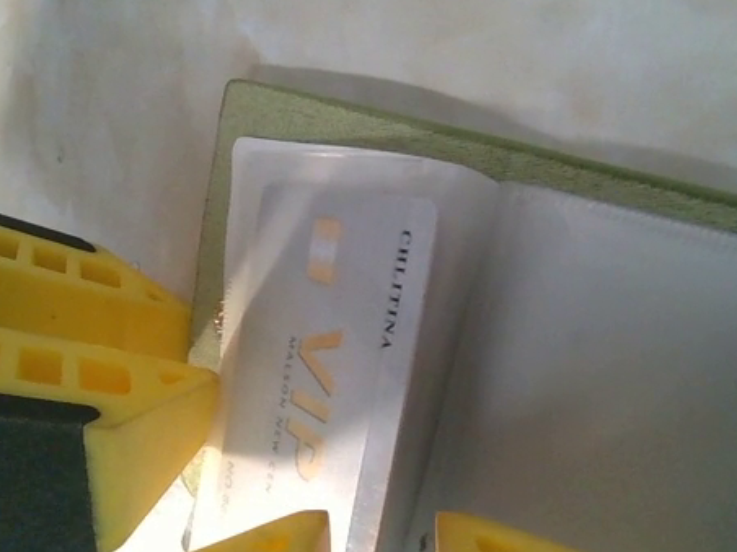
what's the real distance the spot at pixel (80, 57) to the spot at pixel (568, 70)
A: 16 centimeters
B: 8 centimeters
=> A
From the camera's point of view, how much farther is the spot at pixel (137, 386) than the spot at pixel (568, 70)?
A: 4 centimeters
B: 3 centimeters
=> B
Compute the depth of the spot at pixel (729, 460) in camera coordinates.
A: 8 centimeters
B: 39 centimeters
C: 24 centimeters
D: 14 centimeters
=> A
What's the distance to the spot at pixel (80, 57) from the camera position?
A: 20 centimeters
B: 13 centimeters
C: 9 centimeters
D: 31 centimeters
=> A
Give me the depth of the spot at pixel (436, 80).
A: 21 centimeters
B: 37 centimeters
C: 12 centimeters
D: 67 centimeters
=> C
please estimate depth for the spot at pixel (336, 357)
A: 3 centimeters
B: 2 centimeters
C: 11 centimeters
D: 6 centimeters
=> C
